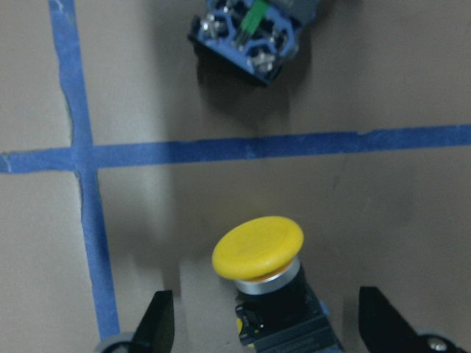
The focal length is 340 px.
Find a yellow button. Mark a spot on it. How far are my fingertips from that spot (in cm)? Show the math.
Where the fingertips would meet: at (263, 300), depth ≈ 16.0 cm
Yellow button: at (259, 246), depth ≈ 13.5 cm
Ahead = object depth - fingertip depth = 13.5 - 16.0 = -2.5 cm
Right of the fingertips ≈ -0.4 cm
Down from the fingertips ≈ -3.0 cm
Straight-line distance = sqrt(ahead^2 + right^2 + down^2) = sqrt((-2.5)^2 + (-0.4)^2 + (-3.0)^2) = 3.9 cm
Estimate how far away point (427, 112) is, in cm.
15.5
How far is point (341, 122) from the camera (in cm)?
15.3
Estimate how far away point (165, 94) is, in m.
0.145
